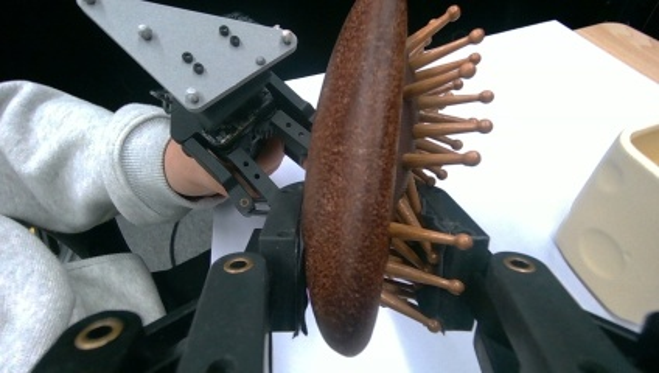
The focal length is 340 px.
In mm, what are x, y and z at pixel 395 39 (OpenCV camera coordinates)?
(14, -30, 68)

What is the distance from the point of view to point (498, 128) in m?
0.360

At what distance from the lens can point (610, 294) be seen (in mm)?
217

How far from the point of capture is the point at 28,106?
303 mm

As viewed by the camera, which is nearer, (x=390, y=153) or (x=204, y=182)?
(x=390, y=153)

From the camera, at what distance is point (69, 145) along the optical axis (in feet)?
0.989

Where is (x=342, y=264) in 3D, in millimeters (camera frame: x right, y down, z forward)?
(3, 16, 68)

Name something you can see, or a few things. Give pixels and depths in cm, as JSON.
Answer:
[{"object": "cup", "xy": [614, 233], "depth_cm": 20.0}]

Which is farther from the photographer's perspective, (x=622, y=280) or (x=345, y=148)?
(x=622, y=280)

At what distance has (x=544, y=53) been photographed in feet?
1.435

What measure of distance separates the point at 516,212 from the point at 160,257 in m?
1.127

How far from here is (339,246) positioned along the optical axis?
6.8cm

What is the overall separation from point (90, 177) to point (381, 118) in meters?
0.331

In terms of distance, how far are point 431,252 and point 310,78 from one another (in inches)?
16.93

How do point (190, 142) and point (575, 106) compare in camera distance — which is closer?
point (190, 142)

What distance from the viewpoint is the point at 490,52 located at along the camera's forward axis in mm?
458

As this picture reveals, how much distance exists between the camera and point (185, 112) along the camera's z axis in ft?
0.644

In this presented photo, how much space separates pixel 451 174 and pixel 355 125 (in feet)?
0.930
